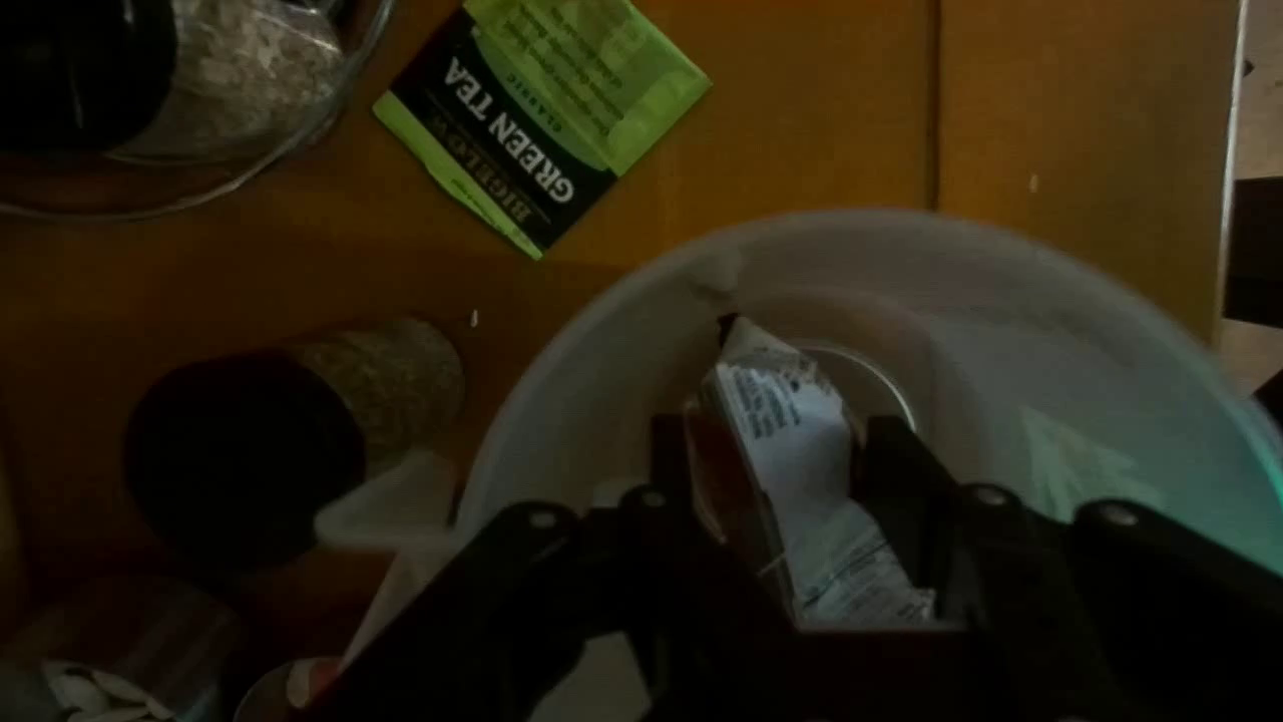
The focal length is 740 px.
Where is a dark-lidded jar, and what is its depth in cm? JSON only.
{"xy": [247, 455], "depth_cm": 14.6}
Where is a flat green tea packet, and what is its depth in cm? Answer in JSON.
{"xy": [541, 121], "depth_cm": 21.5}
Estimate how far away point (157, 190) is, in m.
0.221
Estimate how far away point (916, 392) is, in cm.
21.9
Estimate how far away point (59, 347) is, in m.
0.240
